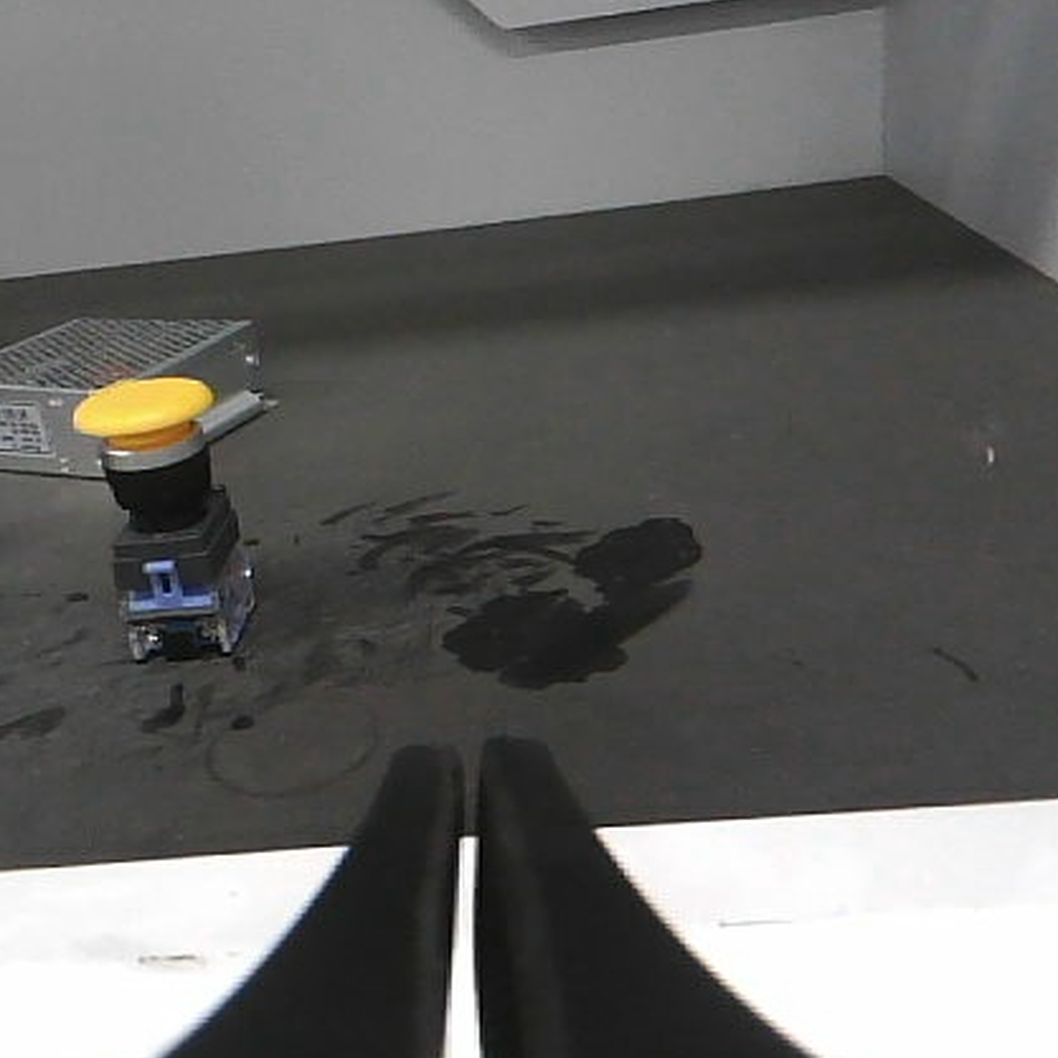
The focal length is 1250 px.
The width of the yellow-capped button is 0.034 m.
